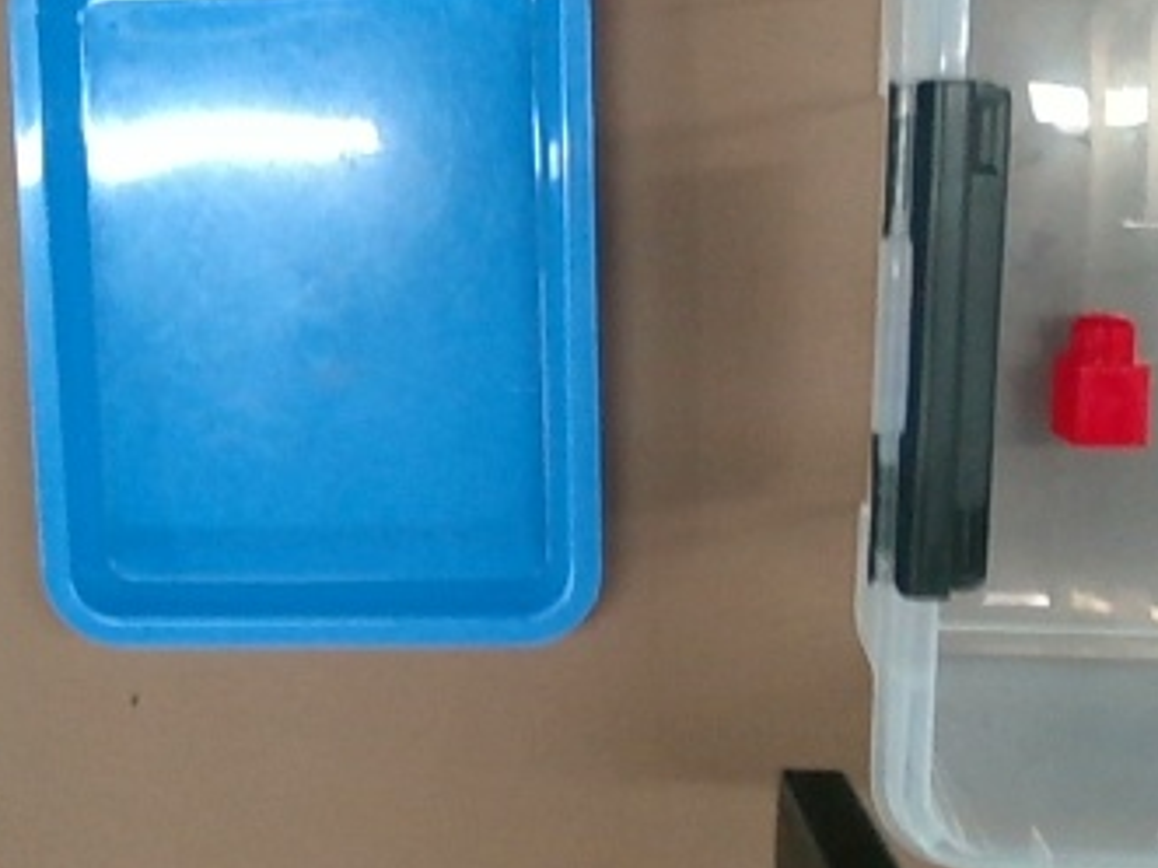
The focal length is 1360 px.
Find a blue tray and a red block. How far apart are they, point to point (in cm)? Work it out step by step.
Blue tray: at (306, 131), depth ≈ 63.6 cm
Red block: at (1100, 390), depth ≈ 58.6 cm
Difference in the image plane ≈ 37.0 cm
Depth difference = 63.6 - 58.6 = 5.0 cm
Distance = √(difference in the image plane² + depth difference²) = √(37.0² + 5.0²) = 37.3 cm
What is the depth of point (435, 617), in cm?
63.5
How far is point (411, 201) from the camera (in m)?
0.637
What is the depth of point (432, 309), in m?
0.643
